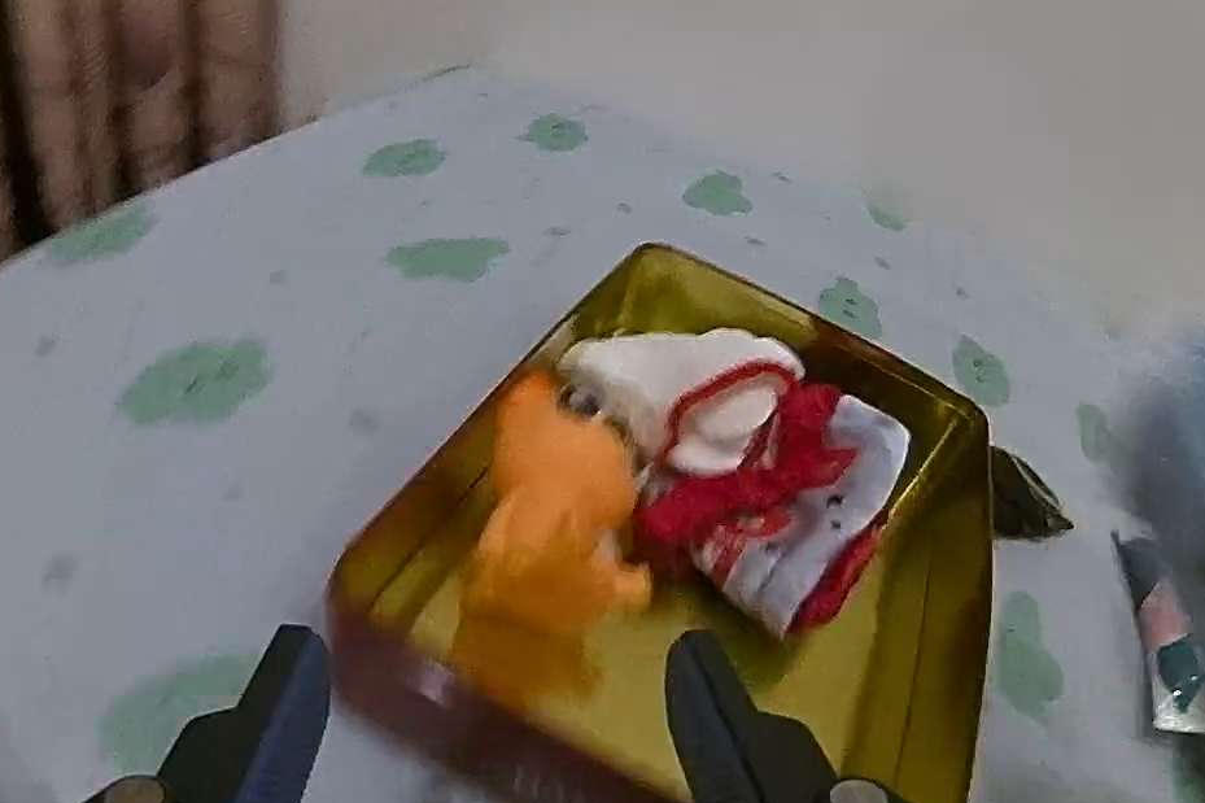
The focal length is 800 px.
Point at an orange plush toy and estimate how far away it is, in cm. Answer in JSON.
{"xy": [548, 566], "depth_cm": 21.2}
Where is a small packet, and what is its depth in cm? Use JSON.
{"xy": [1145, 572], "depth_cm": 28.8}
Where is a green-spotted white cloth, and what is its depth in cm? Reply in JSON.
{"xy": [51, 514], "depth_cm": 23.4}
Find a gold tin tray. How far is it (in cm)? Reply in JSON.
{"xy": [411, 654], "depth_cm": 17.5}
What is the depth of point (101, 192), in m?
0.673
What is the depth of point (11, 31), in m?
0.500
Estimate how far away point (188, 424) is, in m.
0.276
